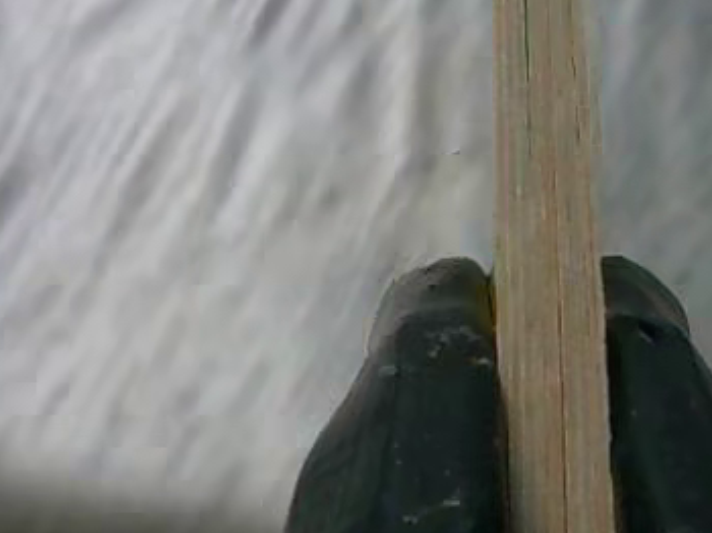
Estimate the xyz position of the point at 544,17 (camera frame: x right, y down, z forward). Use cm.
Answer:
(2.1, -2.8, 8.9)

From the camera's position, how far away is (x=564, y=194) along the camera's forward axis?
0.074 m

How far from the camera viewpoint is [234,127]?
348 mm

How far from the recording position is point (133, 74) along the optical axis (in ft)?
1.204

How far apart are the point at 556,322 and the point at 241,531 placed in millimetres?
189

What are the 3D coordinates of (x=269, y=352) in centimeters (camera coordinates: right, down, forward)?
(-2.7, 2.8, 27.4)

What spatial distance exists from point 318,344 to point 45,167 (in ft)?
0.421

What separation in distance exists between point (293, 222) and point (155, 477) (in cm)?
10.8

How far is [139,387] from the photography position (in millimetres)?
263

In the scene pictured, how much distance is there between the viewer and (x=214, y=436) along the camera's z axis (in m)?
0.253

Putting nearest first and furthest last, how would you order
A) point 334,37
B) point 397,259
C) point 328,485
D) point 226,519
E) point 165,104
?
point 328,485
point 226,519
point 397,259
point 165,104
point 334,37

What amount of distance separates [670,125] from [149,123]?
233mm

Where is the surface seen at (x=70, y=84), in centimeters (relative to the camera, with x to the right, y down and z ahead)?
(-11.7, -7.6, 35.9)

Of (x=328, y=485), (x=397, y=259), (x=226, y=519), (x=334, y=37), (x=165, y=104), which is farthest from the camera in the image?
(x=334, y=37)

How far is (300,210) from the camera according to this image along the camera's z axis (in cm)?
31.8

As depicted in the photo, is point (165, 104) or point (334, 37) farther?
point (334, 37)

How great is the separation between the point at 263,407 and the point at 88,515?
55 mm

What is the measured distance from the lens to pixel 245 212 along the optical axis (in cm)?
31.5

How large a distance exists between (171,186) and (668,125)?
22.6 cm

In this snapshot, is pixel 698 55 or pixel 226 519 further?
pixel 698 55

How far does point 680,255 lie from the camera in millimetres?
318

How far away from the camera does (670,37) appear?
434 millimetres
